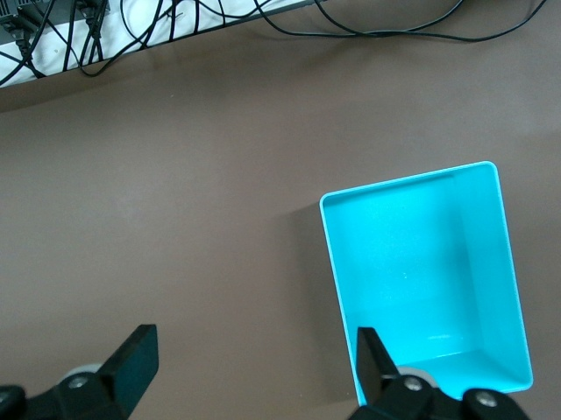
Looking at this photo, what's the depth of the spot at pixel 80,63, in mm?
567 mm.

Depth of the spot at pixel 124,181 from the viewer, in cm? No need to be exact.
It's about 57 cm away.

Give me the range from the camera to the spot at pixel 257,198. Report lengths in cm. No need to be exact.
57 cm, roughly.

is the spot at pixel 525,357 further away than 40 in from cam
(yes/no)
no

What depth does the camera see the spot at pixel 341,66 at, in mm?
About 555 mm.

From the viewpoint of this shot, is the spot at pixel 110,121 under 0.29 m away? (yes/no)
no

